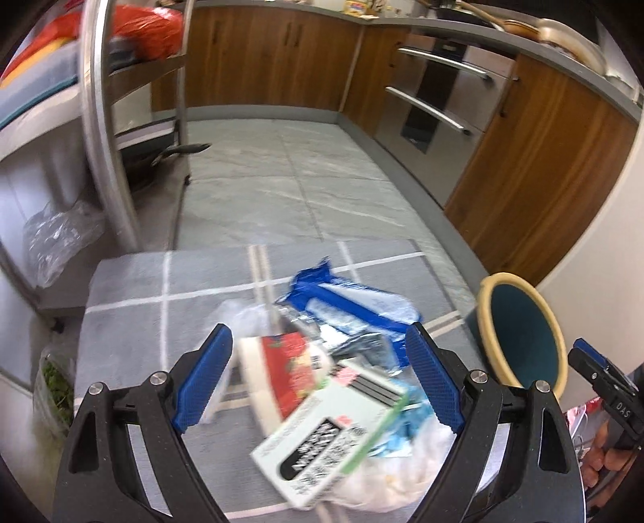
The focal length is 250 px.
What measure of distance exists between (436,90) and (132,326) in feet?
3.491

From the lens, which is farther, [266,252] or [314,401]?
[266,252]

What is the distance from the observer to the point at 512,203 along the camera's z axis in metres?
0.512

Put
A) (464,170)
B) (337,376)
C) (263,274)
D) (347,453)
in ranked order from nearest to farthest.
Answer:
(347,453) < (337,376) < (263,274) < (464,170)

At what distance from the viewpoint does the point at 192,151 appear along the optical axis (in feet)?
1.688

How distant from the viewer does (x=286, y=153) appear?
1.045 meters

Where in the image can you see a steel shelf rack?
(108, 133)

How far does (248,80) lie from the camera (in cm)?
109.9

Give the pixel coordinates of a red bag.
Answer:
[141, 28]

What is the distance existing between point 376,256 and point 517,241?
478mm

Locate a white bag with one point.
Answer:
(402, 478)

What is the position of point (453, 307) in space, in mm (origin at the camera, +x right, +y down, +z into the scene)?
(200, 65, 327)

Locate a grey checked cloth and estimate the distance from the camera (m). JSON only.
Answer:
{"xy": [133, 322], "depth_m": 0.217}

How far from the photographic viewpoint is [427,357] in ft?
0.281

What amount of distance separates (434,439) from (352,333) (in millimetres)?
152

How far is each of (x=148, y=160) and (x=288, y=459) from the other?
0.724m

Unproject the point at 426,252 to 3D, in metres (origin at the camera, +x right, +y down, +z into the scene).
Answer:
(0.362, -0.037, 0.778)

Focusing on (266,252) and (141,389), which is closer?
(141,389)

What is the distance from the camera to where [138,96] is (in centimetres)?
76.6

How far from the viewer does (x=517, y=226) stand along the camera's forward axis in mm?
506

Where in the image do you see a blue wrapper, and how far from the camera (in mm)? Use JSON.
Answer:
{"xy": [345, 302], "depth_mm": 265}

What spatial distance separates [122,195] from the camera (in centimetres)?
21.8
